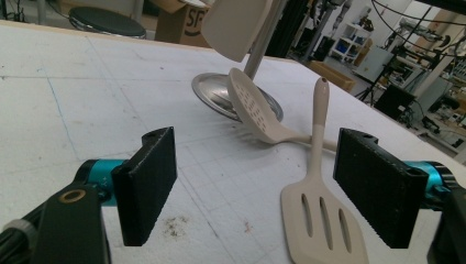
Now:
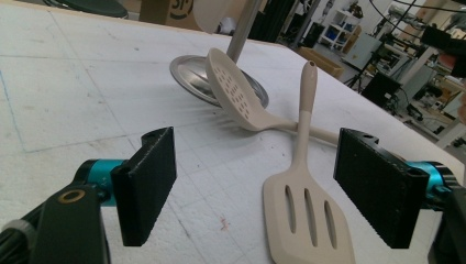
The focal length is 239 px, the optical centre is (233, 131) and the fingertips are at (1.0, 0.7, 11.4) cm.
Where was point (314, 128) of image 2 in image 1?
[327, 140]
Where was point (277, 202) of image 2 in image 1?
[294, 209]
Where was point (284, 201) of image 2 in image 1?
[300, 208]
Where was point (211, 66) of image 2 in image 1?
[232, 84]
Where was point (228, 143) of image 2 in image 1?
[247, 154]
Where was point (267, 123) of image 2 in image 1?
[283, 136]
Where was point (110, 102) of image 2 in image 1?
[143, 117]
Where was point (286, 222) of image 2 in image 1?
[303, 227]
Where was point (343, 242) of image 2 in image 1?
[357, 247]
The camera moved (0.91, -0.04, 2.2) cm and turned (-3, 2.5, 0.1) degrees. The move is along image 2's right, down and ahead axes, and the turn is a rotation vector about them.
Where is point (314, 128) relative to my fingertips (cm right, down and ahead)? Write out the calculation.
Match in image 1: (327, 140)
Lens distortion: small
Corrected for the turn = (327, 140) rotated by (3, -2.5, -0.1) degrees = (315, 127)
Disparity in x = 315 - 314 = 1 px, too small to triangulate
Depth ≈ 30.3 cm
Right of the camera = (x - centre x) * depth / focal length = (314 - 233) * 30.3 / 239 = 10.3 cm
Down from the camera = (y - centre y) * depth / focal length = (128 - 131) * 30.3 / 239 = -0.4 cm
From the fingertips = (right, down, depth) - fingertips = (10.3, -0.4, 30.3) - (1.0, 0.7, 11.4) = (9.3, -1.1, 18.9) cm
Between the fingers? no
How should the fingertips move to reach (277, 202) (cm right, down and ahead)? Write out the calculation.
Match in image 1: (294, 209)
Lens distortion: small
Corrected for the turn = (294, 209) rotated by (3, -2.5, -0.1) degrees = (282, 195)
Disparity in y = 195 - 202 = -7 px, too small to triangulate
Depth ≈ 19.1 cm
Right of the camera = (x - centre x) * depth / focal length = (277 - 233) * 19.1 / 239 = 3.5 cm
Down from the camera = (y - centre y) * depth / focal length = (202 - 131) * 19.1 / 239 = 5.7 cm
From the fingertips = (right, down, depth) - fingertips = (3.5, 5.7, 19.1) - (1.0, 0.7, 11.4) = (2.5, 5.0, 7.7) cm
Between the fingers? no
